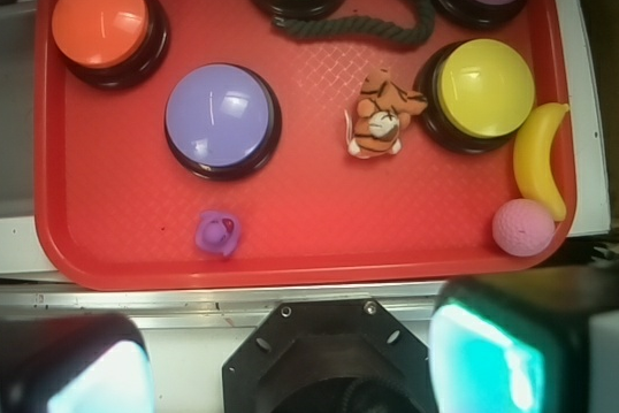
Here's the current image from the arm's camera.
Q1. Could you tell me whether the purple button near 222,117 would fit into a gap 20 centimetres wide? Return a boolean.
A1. True

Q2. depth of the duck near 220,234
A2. 26.4 centimetres.

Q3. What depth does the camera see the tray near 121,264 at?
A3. 27.9 centimetres.

